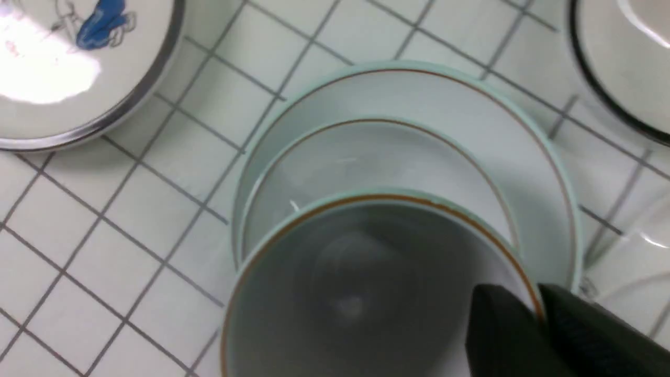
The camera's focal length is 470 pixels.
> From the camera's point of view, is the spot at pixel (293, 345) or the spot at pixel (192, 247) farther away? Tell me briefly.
I think the spot at pixel (192, 247).
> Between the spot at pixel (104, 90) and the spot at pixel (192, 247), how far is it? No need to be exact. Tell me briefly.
approx 104 mm
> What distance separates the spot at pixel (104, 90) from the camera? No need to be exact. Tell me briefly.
Around 275 mm.
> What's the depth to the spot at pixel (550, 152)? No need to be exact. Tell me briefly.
Roughly 239 mm.
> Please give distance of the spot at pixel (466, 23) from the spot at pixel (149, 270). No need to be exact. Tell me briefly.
The distance is about 228 mm.
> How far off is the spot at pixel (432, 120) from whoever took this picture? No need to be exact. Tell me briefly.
The spot at pixel (432, 120) sits about 254 mm away.
